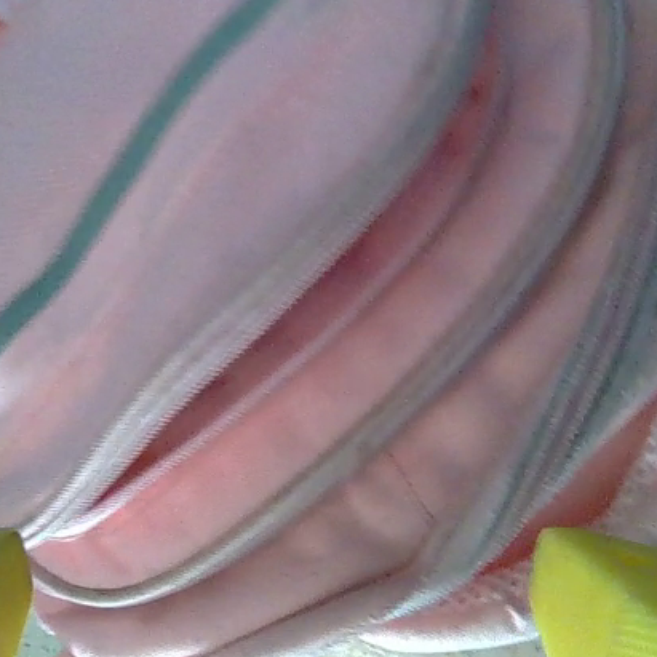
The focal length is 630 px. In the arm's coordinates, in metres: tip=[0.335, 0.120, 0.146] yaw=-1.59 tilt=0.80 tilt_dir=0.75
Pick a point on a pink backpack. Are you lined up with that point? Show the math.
Pink backpack: at (304, 270)
Going straight down, the gripper lands at: (457, 487)
Error right in the image: about -0.022 m
Error up in the image: about 0.052 m
Image right, in the arm's axes = (cos(yaw), sin(yaw)) = (cos(-1.59), sin(-1.59)) = (-0.019, -1.000)
Image up, in the arm's axes = (-sin(yaw), cos(yaw)) = (1.000, -0.019)
Move = error right * image right + error up * image up = -0.022 * (-0.019, -1.000) + 0.052 * (1.000, -0.019) = (0.052, 0.021) m
Goal = tip + move = (0.335, 0.120) + (0.052, 0.021) = (0.387, 0.141) m
Length of the move = sqrt(0.052^2 + 0.021^2) = 0.056 m
Lined up (within 0.02 m)? 0.056 >= 0.02, so no
